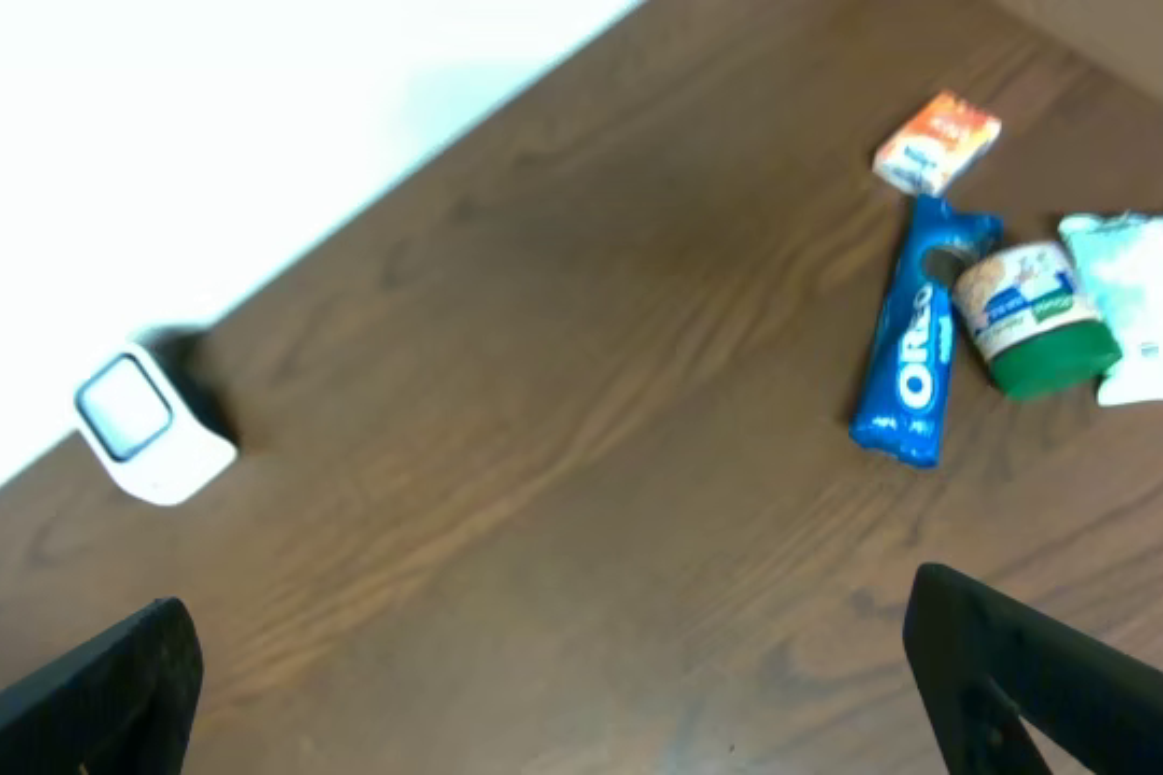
Input: How far is the round tub near (x=1024, y=313) away from the blue Oreo packet near (x=907, y=354)?
Options: 0.03 metres | 0.07 metres | 0.15 metres
Output: 0.07 metres
Input: How wide is the small orange packet near (x=937, y=147), for grasping purposes?
Options: 0.05 metres | 0.08 metres
Output: 0.05 metres
Input: The length of the small orange packet near (x=937, y=147) is what?
Options: 0.08 metres | 0.13 metres
Output: 0.08 metres
